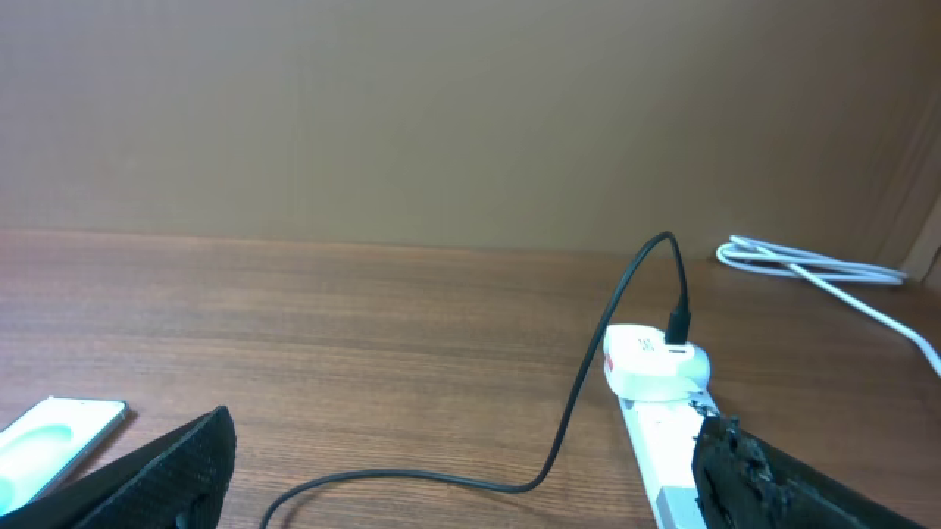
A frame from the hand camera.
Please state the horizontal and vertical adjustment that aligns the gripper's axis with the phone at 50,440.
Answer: Left 0.279 metres, down 0.168 metres.
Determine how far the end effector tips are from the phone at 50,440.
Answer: Approx. 0.365 metres.
